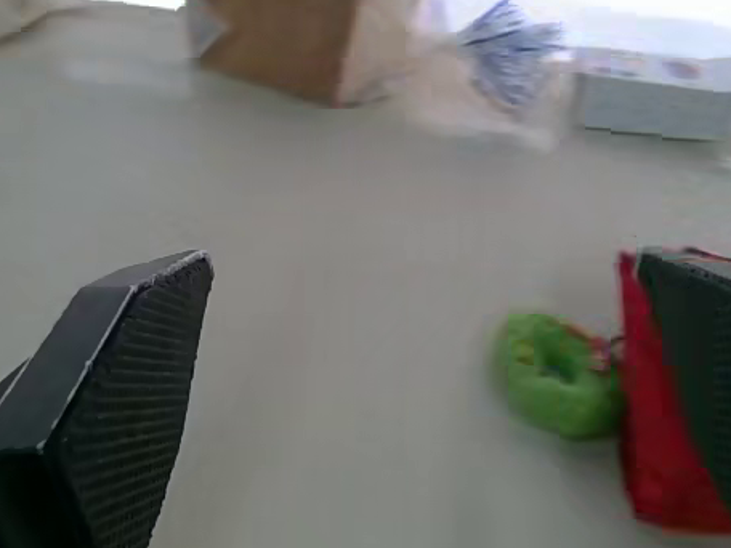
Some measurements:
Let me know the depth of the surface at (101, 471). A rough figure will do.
6 cm
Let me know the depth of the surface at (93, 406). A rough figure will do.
6 cm
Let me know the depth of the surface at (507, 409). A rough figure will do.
28 cm
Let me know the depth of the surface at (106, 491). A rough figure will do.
7 cm
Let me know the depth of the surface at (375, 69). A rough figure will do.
51 cm
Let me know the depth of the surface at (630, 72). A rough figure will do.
50 cm
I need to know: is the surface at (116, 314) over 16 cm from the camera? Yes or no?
no
